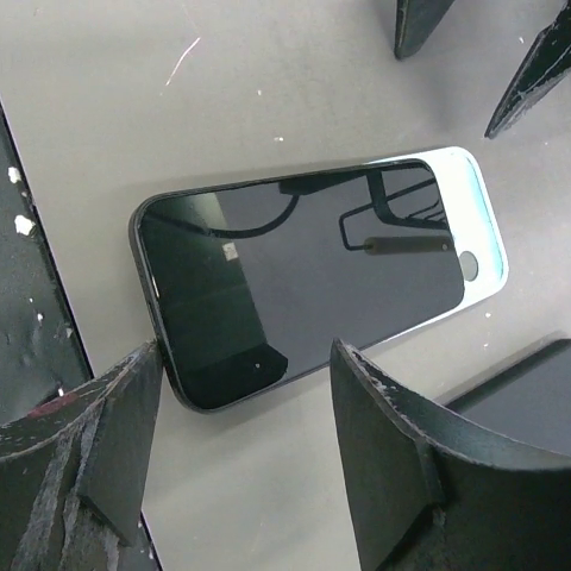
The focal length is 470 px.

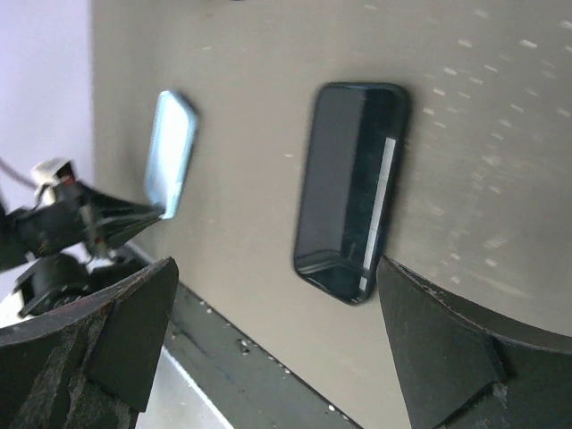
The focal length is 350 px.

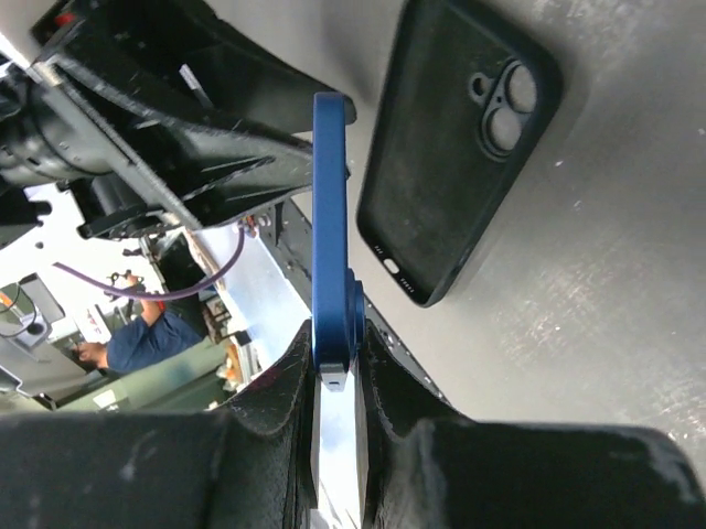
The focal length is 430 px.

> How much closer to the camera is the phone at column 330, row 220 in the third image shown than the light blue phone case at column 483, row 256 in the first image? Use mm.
138
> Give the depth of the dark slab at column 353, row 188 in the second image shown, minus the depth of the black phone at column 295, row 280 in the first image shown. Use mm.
49
